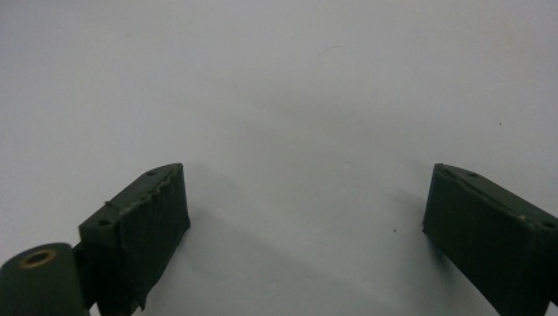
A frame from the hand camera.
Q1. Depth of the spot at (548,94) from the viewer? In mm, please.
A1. 127

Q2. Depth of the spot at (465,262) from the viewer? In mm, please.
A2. 72

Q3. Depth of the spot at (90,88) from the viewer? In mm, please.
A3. 132

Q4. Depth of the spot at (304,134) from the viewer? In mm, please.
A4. 123

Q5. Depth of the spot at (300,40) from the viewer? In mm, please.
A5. 141

